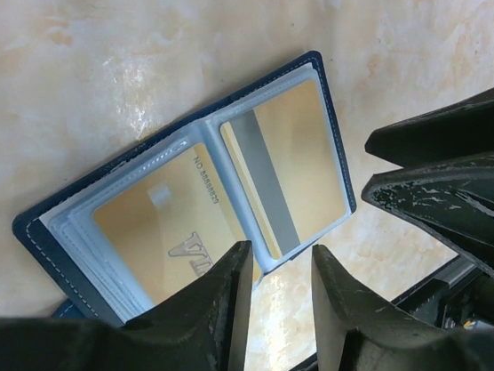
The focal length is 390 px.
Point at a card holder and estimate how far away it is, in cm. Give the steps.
Location: (235, 177)
Edge pixels: (59, 285), (340, 137)
Size in pixels = sqrt((340 - 59)^2 + (285 - 137)^2) = 318 px
True size: about 15.7 cm
Distance = focal length * true size / size in pixels = 390 * 15.7 / 318 = 19.3 cm
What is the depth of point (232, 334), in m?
0.10
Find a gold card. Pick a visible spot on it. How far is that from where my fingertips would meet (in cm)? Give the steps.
Where the fingertips would meet: pixel (279, 254), depth: about 14.9 cm
Gold card: pixel (169, 226), depth: about 16.4 cm
Forward = object depth - fingertip depth = 16.4 - 14.9 = 1.5 cm
Right of the fingertips: about -4.7 cm
Down from the fingertips: about -1.0 cm
Total distance = sqrt(forward^2 + right^2 + down^2) = sqrt(1.5^2 + (-4.7)^2 + (-1.0)^2) = 5.0 cm
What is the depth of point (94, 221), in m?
0.14
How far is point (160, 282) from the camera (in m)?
0.17
